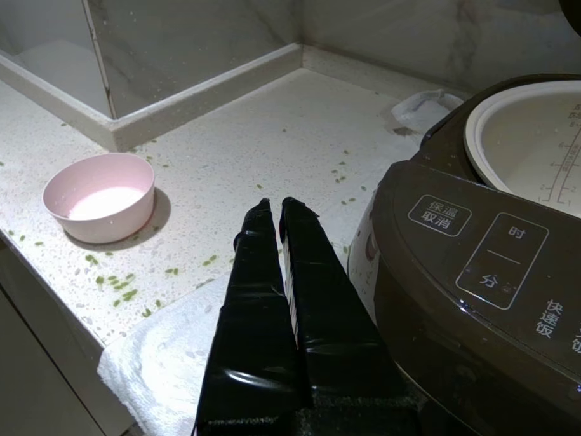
distance camera to the white cloth at x=154, y=361: 34.3 centimetres.
width across the pink bowl: 11.5 centimetres.
